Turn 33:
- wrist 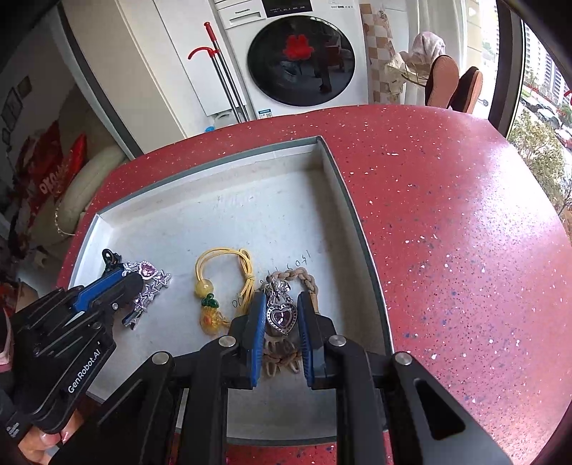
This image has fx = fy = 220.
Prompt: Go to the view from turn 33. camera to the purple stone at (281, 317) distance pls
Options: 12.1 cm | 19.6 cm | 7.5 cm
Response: 12.1 cm

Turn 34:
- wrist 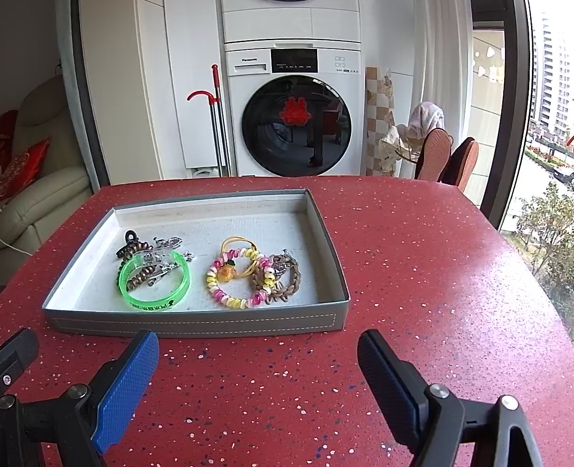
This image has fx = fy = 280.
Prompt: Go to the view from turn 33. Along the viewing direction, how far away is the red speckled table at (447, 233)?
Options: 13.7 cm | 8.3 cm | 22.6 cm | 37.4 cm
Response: 13.7 cm

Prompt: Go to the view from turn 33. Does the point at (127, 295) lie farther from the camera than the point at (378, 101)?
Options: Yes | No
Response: No

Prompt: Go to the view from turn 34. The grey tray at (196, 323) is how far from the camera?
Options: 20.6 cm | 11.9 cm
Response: 20.6 cm

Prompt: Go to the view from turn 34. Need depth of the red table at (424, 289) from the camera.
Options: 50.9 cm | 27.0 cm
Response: 27.0 cm

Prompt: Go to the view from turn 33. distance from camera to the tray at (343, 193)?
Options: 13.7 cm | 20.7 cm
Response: 13.7 cm

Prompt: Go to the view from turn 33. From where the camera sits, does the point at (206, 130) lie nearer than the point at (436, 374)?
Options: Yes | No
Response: No

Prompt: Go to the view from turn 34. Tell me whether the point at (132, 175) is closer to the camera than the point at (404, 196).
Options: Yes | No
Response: No

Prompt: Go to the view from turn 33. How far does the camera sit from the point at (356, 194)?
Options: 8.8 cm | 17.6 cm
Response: 17.6 cm

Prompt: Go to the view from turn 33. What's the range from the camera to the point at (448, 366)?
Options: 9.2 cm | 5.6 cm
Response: 9.2 cm

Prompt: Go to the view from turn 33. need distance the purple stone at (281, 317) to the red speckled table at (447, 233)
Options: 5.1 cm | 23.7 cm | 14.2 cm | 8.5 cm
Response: 14.2 cm

